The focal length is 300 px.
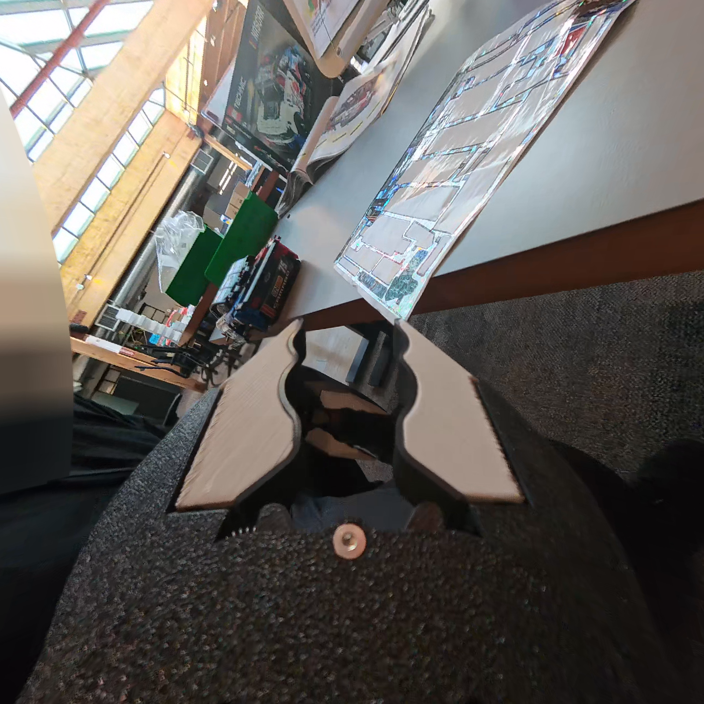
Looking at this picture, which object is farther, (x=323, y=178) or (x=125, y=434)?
(x=323, y=178)

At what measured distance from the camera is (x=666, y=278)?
0.639 meters

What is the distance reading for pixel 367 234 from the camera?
256 mm

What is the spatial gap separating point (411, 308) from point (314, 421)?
0.958ft

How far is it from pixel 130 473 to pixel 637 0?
478mm

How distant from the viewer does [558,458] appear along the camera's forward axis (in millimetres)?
72

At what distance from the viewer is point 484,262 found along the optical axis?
0.432 feet

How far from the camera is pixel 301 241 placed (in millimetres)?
479

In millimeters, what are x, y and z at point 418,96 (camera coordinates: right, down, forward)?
(70, -271, 313)

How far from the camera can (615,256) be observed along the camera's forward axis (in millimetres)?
103

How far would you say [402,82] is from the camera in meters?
0.390

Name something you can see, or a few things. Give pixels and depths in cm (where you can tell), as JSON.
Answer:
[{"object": "grey table", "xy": [628, 125], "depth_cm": 10.4}, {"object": "clear plastic bag", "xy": [175, 236]}, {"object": "shiny holographic sticker sheet", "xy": [457, 164], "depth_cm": 18.7}, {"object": "open instruction booklet", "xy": [343, 121], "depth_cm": 54.3}]

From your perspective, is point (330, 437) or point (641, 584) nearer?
point (641, 584)

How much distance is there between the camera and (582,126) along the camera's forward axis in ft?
0.394

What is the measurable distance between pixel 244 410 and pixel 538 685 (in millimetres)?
76

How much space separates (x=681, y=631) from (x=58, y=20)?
9.159 m

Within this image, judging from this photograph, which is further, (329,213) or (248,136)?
(248,136)

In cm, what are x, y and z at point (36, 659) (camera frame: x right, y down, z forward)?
(-18.9, 18.4, 17.7)
